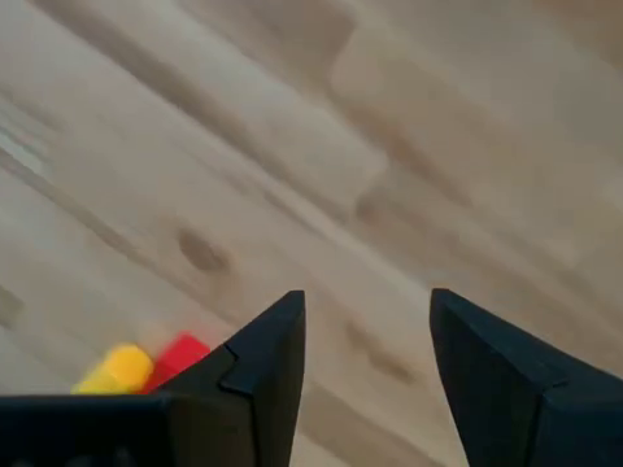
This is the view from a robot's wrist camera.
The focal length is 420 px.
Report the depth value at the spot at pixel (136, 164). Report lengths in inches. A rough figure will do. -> About 10 in
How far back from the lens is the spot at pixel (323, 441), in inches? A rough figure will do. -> About 11 in
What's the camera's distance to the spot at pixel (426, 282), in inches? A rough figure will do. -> About 9 in
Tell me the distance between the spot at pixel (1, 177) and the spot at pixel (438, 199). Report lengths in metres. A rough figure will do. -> About 0.27 m
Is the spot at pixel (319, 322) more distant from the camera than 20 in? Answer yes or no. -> No
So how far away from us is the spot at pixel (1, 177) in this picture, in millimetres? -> About 272 mm
